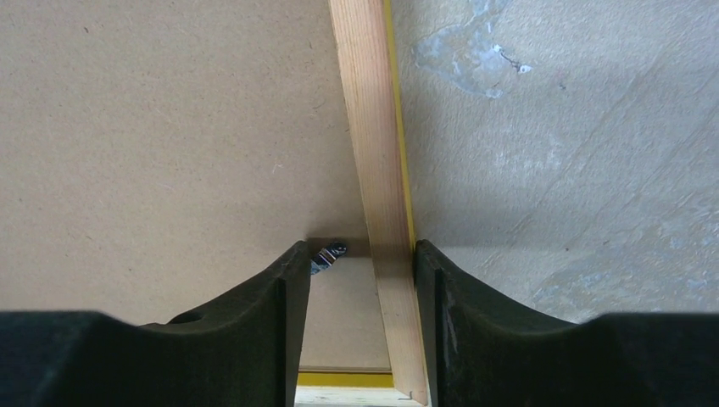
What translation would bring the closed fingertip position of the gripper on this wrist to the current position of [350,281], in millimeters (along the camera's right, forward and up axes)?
(-5, 14, -17)

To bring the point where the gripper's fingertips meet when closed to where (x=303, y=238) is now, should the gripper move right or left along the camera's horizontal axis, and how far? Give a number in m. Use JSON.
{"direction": "left", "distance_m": 0.025}

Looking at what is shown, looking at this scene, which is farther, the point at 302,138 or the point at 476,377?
the point at 302,138

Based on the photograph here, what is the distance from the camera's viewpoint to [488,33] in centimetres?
11.4

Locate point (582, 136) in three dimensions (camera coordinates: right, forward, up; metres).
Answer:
(0.075, 0.126, 0.025)

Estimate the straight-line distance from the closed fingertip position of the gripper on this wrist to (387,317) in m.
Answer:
0.037

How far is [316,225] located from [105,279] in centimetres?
11.8

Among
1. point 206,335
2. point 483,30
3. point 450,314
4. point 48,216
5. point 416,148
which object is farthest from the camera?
point 48,216

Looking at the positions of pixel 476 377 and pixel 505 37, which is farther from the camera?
pixel 505 37

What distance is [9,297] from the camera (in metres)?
0.201

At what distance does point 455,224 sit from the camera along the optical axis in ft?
0.489

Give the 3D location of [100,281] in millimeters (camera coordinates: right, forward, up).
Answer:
(-134, 184, -36)

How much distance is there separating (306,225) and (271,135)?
0.040 meters

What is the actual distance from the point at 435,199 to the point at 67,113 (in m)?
0.145

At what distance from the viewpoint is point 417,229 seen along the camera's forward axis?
0.500 feet

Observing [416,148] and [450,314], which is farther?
[416,148]

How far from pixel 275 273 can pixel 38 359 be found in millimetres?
73

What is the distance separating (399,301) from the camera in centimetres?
15.8

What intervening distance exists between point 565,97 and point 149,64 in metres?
0.141

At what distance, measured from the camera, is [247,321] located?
7.0 centimetres

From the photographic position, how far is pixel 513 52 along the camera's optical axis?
0.116 meters

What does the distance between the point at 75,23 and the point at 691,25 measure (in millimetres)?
193

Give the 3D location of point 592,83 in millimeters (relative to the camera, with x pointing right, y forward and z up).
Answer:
(73, 117, 41)

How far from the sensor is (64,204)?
16.2 cm

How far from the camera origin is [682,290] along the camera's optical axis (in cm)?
14.8

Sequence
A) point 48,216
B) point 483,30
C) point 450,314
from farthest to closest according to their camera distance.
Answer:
point 48,216 > point 483,30 > point 450,314

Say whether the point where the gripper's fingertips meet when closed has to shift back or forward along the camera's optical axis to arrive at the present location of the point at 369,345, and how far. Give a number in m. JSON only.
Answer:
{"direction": "forward", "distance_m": 0.034}
